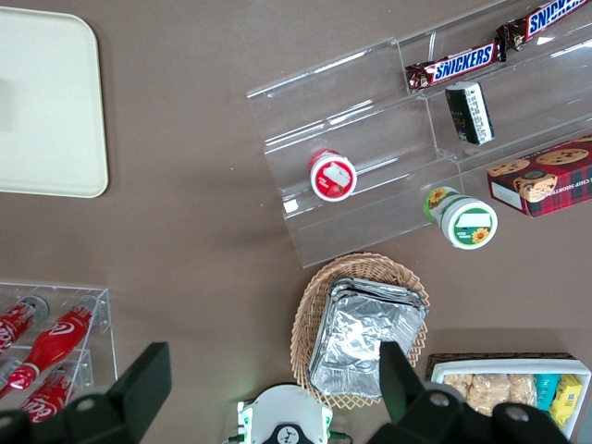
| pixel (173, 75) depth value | 0.53 m. |
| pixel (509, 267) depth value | 0.65 m. |
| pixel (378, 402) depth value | 0.72 m. |
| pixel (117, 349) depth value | 0.67 m. |
